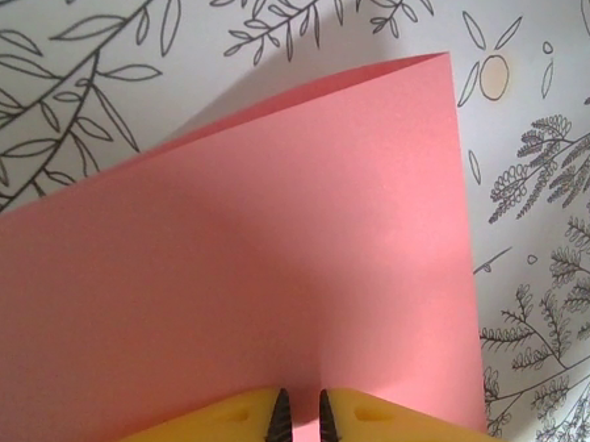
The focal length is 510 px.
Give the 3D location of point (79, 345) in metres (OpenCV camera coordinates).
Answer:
(-0.029, 0.017, 0.069)

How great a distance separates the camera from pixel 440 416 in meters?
0.120

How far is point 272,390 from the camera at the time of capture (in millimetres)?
87

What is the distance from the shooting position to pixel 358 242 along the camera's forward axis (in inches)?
3.63

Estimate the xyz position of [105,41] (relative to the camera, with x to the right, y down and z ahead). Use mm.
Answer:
(-24, -23, 64)

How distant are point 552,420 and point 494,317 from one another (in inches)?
2.19

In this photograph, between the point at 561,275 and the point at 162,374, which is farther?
the point at 561,275

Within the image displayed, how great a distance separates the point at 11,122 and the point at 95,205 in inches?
0.54

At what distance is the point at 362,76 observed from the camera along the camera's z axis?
3.39 inches

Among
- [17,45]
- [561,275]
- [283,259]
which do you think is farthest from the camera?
[561,275]

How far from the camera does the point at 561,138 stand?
12.4 cm

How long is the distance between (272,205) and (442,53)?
0.045 metres

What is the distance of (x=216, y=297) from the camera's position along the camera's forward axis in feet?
0.258

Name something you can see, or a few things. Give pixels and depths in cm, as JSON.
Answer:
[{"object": "pink sheet", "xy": [197, 275], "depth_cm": 7.6}]

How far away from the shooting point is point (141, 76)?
0.068 m

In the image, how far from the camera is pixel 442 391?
0.118 meters

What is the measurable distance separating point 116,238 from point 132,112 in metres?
0.017

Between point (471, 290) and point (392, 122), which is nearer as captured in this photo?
point (392, 122)
